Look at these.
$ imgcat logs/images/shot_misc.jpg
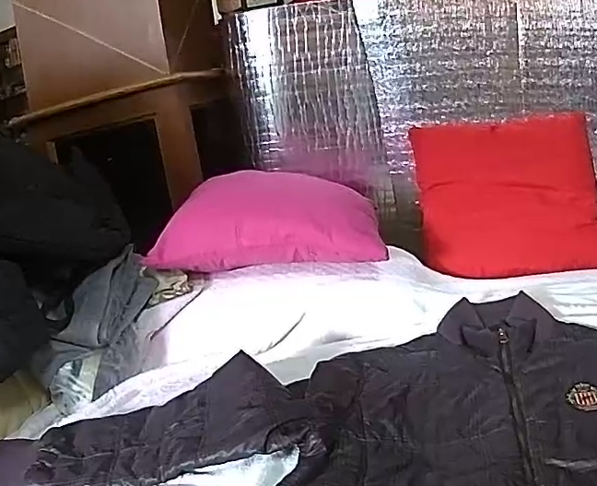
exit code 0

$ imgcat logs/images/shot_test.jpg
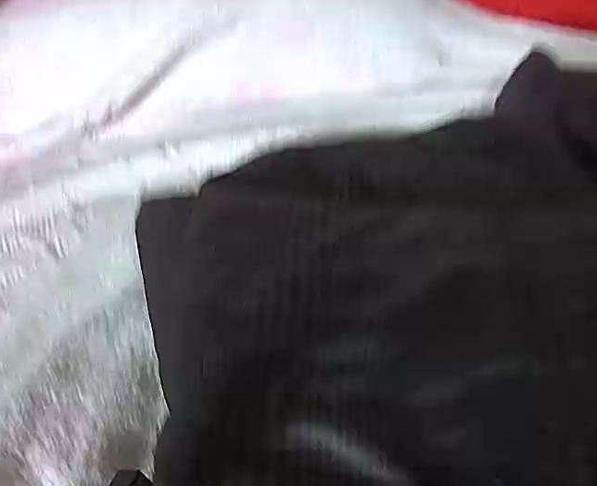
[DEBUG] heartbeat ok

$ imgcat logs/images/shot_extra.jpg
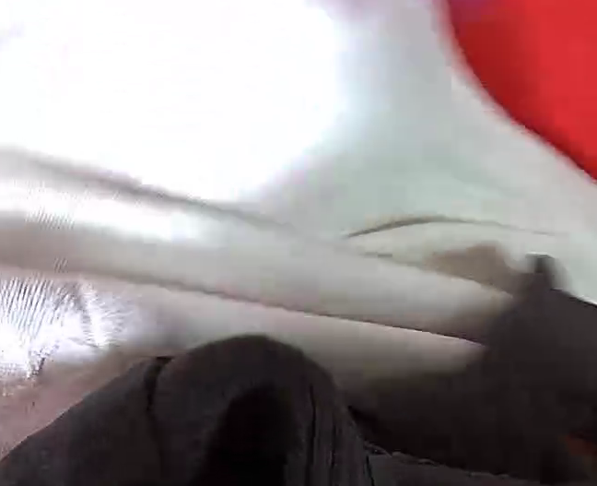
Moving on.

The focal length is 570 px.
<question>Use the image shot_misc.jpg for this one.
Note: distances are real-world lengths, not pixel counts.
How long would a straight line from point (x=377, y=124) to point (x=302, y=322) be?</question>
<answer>59.0 cm.</answer>
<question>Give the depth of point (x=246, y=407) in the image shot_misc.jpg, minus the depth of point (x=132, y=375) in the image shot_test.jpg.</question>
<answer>34.4 cm.</answer>
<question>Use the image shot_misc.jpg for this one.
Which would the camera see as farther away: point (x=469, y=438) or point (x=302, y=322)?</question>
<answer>Point (x=302, y=322).</answer>
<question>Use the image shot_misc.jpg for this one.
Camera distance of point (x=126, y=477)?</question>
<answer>58.0 cm.</answer>
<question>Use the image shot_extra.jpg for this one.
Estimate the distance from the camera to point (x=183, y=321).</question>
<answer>16.7 cm.</answer>
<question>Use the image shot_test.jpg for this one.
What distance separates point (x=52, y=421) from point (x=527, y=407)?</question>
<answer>20.5 cm.</answer>
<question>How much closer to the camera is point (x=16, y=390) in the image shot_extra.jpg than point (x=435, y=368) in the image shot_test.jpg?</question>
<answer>6.0 cm.</answer>
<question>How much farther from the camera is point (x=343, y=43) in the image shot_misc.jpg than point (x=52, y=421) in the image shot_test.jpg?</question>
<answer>99.6 cm.</answer>
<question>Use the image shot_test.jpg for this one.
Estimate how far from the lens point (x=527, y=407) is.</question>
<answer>18.4 cm.</answer>
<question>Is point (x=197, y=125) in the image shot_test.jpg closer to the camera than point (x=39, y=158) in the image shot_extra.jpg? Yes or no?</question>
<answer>No.</answer>
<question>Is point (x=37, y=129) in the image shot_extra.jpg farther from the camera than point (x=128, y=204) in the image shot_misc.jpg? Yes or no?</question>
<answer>No.</answer>
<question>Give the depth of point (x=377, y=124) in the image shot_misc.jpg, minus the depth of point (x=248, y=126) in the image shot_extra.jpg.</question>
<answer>108.2 cm.</answer>
